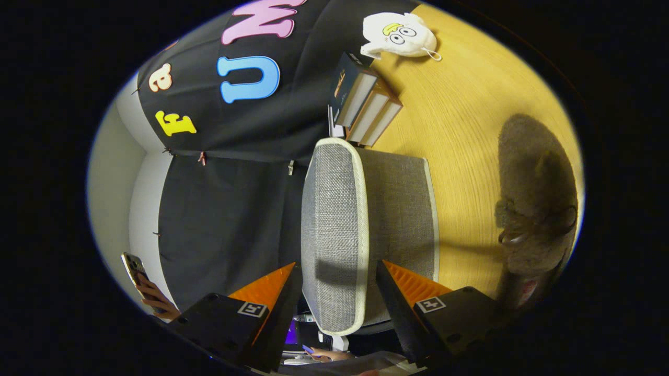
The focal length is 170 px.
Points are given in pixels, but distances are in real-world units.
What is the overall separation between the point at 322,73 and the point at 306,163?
2.193 feet

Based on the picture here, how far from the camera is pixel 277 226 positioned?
0.983 meters

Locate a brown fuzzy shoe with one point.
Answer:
(533, 203)

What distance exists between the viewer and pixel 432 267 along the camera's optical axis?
19.9cm

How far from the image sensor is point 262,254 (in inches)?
36.16

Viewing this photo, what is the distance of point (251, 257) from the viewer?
2.946ft

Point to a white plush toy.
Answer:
[400,36]

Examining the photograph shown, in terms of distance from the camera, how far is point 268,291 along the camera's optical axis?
89 mm

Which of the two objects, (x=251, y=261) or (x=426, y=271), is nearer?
(x=426, y=271)

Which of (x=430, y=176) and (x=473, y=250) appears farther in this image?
(x=430, y=176)

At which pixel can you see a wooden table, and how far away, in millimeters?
(460, 136), 184 millimeters

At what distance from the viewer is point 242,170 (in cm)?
103.1

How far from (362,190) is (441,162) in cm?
16.9

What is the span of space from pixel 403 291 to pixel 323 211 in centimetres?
10.1

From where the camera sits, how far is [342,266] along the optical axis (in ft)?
0.443

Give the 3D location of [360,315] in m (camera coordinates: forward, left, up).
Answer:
(0.120, -0.019, -0.127)

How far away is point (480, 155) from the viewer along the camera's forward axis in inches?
6.06

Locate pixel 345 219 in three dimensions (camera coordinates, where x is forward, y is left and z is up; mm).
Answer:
(143, -5, -24)

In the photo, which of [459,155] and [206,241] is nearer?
[459,155]

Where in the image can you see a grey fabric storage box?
[366, 230]

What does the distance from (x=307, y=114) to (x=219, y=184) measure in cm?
79.7
